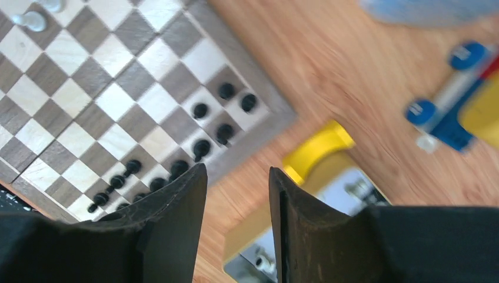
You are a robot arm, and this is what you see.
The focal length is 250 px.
> Is the board at (109, 76) at a distance of less than 100 mm from the tips of the gripper fingers?
[A] No
[B] Yes
[A] No
> Give me the range from the camera to the toy car at (458, 118).
[A] 231 mm
[B] 412 mm
[C] 735 mm
[D] 129 mm
[A] 231 mm
> Estimate how far the toy car at (458, 118) sits to the left or right of the gripper tips.
[A] left 200 mm
[B] right 200 mm
[B] right 200 mm
